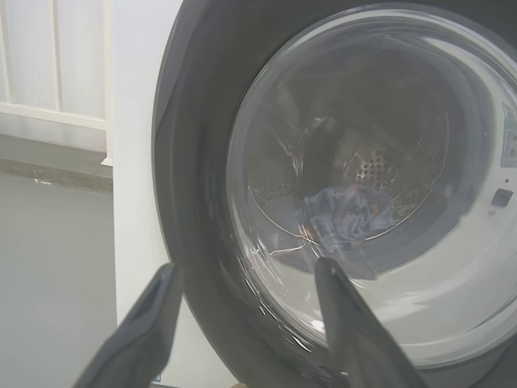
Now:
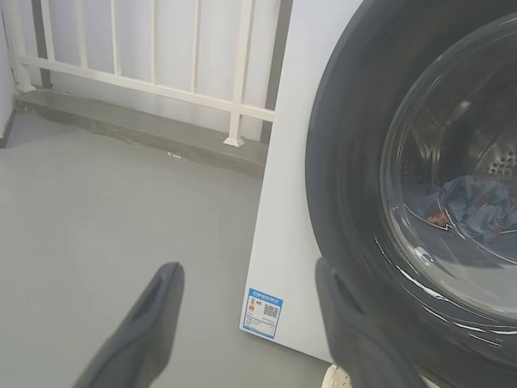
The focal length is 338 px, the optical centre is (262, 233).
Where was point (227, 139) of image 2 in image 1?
[105, 160]
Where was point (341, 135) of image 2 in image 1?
[187, 157]
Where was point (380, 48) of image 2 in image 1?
[210, 62]
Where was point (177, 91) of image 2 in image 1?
[41, 111]
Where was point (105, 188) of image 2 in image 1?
out of view
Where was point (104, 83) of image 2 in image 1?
out of view
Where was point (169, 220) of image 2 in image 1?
[36, 259]
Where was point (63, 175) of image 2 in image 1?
out of view
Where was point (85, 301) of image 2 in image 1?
out of view
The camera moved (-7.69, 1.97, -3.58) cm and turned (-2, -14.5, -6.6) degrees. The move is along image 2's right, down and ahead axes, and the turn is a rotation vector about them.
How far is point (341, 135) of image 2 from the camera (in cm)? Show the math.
Match in image 1: (187, 157)
Lens distortion: small
With the camera's turn undone = (187, 157) rotated by (2, 14.5, 6.6) degrees = (283, 143)
Parallax in x = 283 − 341 = -58 px
Pixels from centre = 283 − 262 = 21 px
Depth = (focal length × move right − pixels from centre × move ahead) ÷ parallax = (338 × (-7.69) − 21 × (-3.58)) ÷ (-58) = (-2599.22 − (-75.18)) ÷ (-58) = -2524.04 ÷ (-58) = 43.5 cm
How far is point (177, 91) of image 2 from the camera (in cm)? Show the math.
Match in image 1: (41, 111)
Lens distortion: too large to triangulate
Depth by eye ≈ 135.0 cm
